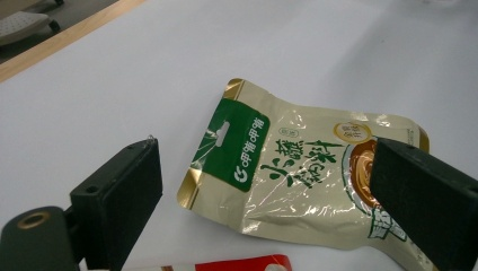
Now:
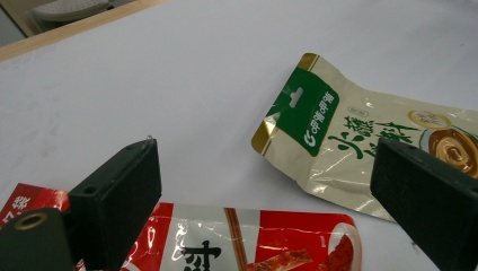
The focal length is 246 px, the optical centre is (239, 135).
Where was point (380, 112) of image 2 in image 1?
[309, 129]
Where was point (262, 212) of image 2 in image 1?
[196, 266]
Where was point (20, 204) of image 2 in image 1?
out of view
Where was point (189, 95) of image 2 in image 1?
[123, 140]
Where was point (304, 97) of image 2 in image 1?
[232, 131]
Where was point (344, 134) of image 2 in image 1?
[275, 161]
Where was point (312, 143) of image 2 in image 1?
[244, 179]
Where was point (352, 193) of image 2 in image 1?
[284, 226]
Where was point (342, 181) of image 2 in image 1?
[273, 214]
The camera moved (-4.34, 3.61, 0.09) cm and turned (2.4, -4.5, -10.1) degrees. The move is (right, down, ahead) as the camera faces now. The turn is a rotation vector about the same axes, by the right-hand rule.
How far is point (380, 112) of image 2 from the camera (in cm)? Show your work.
Same point in image 1: (309, 129)
Lens distortion: small
With the camera's turn undone = (309, 129) rotated by (-2.4, 4.5, 10.1) degrees = (329, 154)
Shift in x = 329 − 380 = -51 px
Pixels from centre = 329 − 239 = 90 px
Depth = (focal length × move right − pixels from centre × move ahead) ÷ shift = (246 × (-4.34) − 90 × 0.09) ÷ (-51) = (-1067.64 − 8.1) ÷ (-51) = -1075.74 ÷ (-51) = 21.1 cm
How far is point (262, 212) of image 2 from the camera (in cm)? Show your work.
Same point in image 1: (196, 266)
Lens distortion: small
With the camera's turn undone = (196, 266) rotated by (-2.4, 4.5, 10.1) degrees = (192, 269)
Shift in x = 192 − 262 = -70 px
Pixels from centre = 192 − 239 = -47 px
Depth = (focal length × move right − pixels from centre × move ahead) ÷ shift = (246 × (-4.34) − (-47) × 0.09) ÷ (-70) = (-1067.64 − (-4.23)) ÷ (-70) = -1063.41 ÷ (-70) = 15.2 cm
